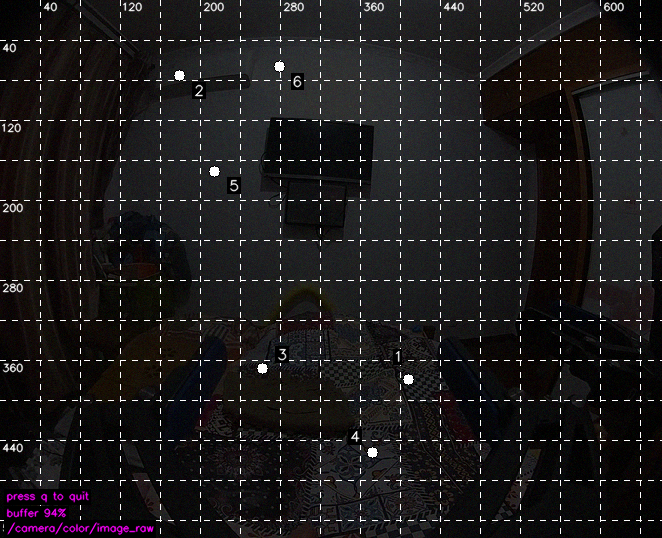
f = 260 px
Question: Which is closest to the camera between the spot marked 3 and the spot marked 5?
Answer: spot marked 3

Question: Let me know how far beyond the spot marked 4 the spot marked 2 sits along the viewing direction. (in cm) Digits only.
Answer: 86

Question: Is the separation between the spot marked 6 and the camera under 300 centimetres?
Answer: yes

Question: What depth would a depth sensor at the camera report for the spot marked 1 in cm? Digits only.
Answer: 68

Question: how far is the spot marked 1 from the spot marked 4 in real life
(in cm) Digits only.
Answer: 30

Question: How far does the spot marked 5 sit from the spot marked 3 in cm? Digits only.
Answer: 143

